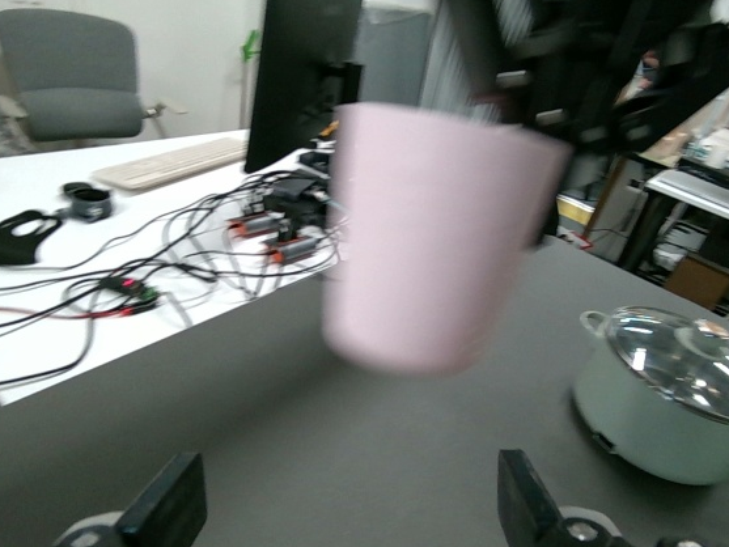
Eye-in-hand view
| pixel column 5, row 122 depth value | 1410 millimetres |
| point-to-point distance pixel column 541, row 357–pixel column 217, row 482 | 554 millimetres |
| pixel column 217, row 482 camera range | 550 millimetres |
